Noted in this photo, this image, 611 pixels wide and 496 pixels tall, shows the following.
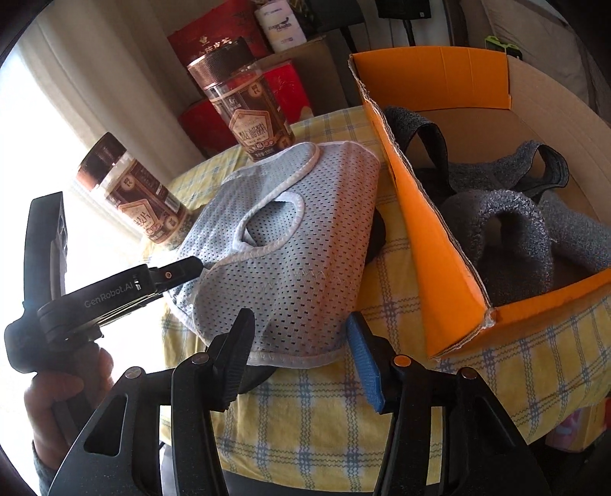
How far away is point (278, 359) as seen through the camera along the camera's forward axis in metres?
0.105

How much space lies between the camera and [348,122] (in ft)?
0.893

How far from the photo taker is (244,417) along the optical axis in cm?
13.0

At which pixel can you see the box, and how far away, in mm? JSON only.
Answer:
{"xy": [427, 213], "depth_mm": 68}

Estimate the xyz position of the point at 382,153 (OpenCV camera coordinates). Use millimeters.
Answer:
(86, -104, 219)

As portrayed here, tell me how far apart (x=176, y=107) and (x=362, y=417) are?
72.4 centimetres

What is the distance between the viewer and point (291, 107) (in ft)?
1.624

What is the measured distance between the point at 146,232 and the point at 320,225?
0.216 meters

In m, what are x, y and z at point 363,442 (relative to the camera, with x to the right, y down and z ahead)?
(0.036, 0.107, 0.098)

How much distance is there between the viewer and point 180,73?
436 mm

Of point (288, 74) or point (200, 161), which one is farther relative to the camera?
point (200, 161)

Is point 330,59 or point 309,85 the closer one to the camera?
point 330,59

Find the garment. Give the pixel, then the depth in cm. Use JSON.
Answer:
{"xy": [298, 236], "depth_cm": 14.0}

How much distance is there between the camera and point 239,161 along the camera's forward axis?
0.309 metres

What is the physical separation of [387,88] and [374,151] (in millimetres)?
95

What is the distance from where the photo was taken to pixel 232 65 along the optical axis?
16.0cm

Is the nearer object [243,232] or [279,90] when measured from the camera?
[243,232]

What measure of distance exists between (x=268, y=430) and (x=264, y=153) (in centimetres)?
26.2

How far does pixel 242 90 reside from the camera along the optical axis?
0.181 metres
